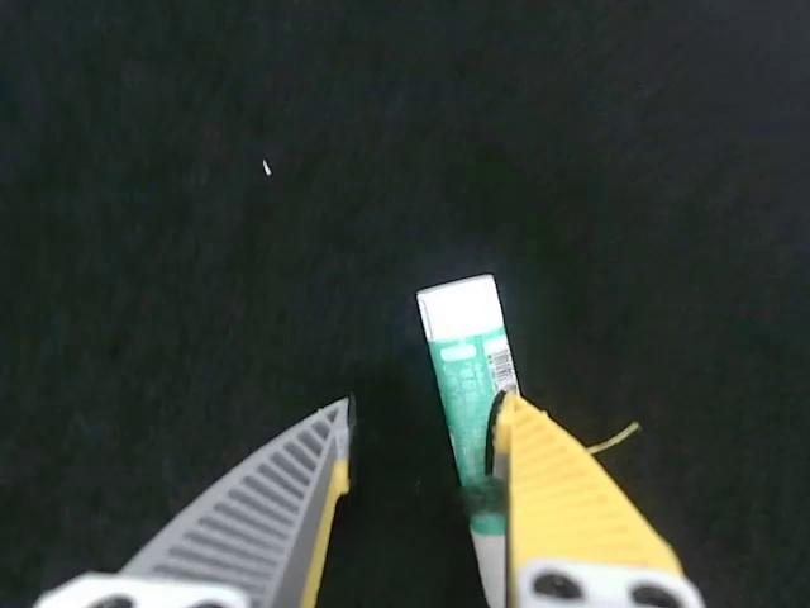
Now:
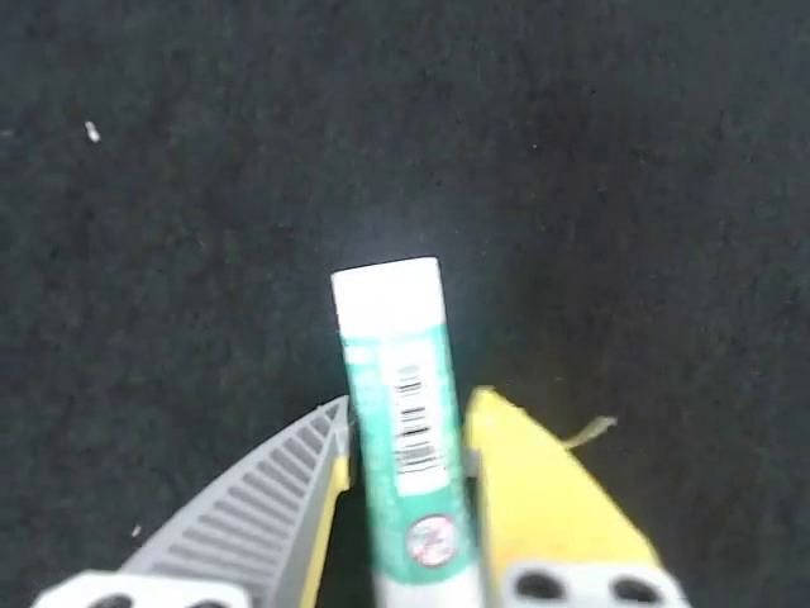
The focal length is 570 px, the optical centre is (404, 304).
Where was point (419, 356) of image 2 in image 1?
[494, 355]
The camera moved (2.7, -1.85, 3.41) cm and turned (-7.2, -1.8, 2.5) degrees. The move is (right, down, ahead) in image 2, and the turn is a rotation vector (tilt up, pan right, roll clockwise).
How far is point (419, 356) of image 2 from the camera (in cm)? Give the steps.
Match in image 1: (494, 355)
Lens distortion: small
Without the rotation = (494, 355) rotated by (7.2, 1.8, -2.5) degrees = (513, 279)
Shift in x = 513 - 419 = 94 px
Pixels from centre = 513 - 404 = 109 px
Depth = (focal length * move right - pixels from centre * move ahead) / shift = (570 * 2.7 - 109 * 3.41) / 94 = (1539 - 371.69) / 94 = 1167.31 / 94 = 12.4 cm
